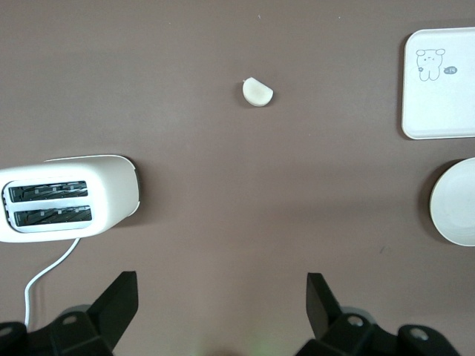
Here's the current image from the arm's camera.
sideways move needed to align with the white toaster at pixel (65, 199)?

From here, 28.6 centimetres left.

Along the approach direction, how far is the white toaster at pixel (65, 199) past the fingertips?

32.2 centimetres from the fingertips.

